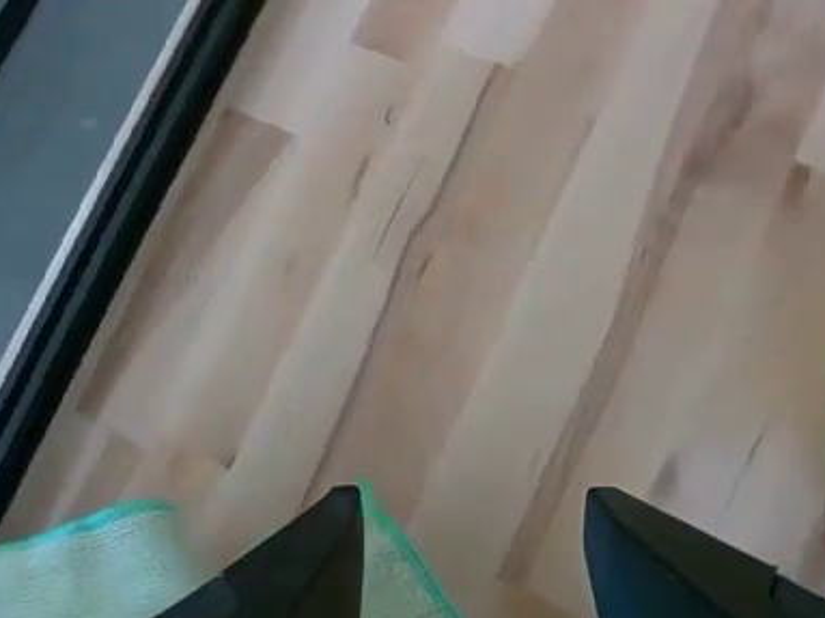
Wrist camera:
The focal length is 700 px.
[request] Does dragging the green towel located at (106,593) leftward take it away from the middle of the image?
(1) yes (2) no
[reply] (1)
[request] Where would the green towel located at (106,593) land, top or bottom, once the image is given a quarter-turn counterclockwise?
(1) bottom (2) top
[reply] (1)
